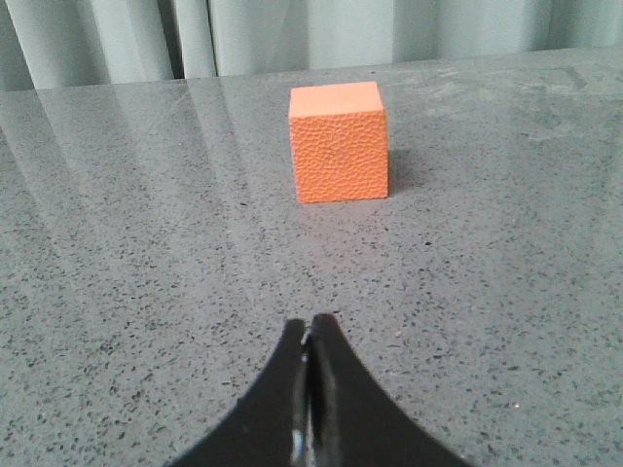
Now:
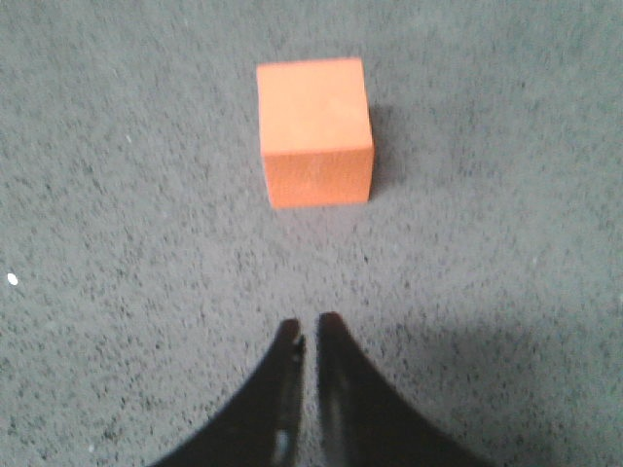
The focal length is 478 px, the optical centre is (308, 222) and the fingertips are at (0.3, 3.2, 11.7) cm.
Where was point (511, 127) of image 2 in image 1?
[520, 155]
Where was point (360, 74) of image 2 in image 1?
[376, 86]
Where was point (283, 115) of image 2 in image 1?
[310, 102]
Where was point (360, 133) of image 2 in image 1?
[374, 105]
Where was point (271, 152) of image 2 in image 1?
[297, 116]
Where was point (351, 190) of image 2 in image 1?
[371, 178]
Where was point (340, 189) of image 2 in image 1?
[360, 175]
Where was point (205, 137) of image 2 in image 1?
[246, 170]
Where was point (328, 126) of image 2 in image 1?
[347, 104]
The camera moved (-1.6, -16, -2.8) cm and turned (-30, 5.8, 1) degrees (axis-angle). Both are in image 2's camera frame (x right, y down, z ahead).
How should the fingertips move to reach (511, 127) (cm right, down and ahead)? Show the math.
In image 1: (520, 155)
Lens distortion: small
Corrected for the turn = (520, 155) rotated by (30, -5.8, -1) degrees = (504, -145)
Parallax in y = -145 - 127 = -272 px
Pixels from centre = -145 - 222 = -367 px
Depth = (focal length × move down - pixels from centre × move ahead) / parallax = (478 × (-16) - (-367) × (-2.8)) / (-272) = (-7648 - 1027.6) / (-272) = -8675.6 / (-272) = 31.9 cm
Right of the camera ≈ 13.4 cm
Down from the camera ≈ -6.2 cm
From the fingertips = (right, down, depth) - fingertips = (13.4, -6.2, 31.9) - (0.3, 3.2, 11.7) = (13.1, -9.4, 20.2) cm
Is that point where the fingertips would close? no
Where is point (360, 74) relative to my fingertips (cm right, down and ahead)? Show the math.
In image 1: (376, 86)
Lens distortion: small
Corrected for the turn = (376, 86) rotated by (30, -5.8, -1) degrees = (336, -268)
Parallax in y = -268 - 74 = -342 px
Pixels from centre = -268 - 222 = -490 px
Depth = (focal length × move down - pixels from centre × move ahead) / parallax = (478 × (-16) - (-490) × (-2.8)) / (-342) = (-7648 - 1372) / (-342) = -9020 / (-342) = 26.4 cm
Right of the camera = (x - centre x) × depth / focal length = (360 - 308) × 26.4 / 478 = 2.9 cm
Down from the camera = (y - centre y) × depth / focal length = (74 - 222) × 26.4 / 478 = -8.2 cm
From the fingertips = (right, down, depth) - fingertips = (2.9, -8.2, 26.4) - (0.3, 3.2, 11.7) = (2.6, -11.4, 14.7) cm
Is that point where the fingertips would close? no
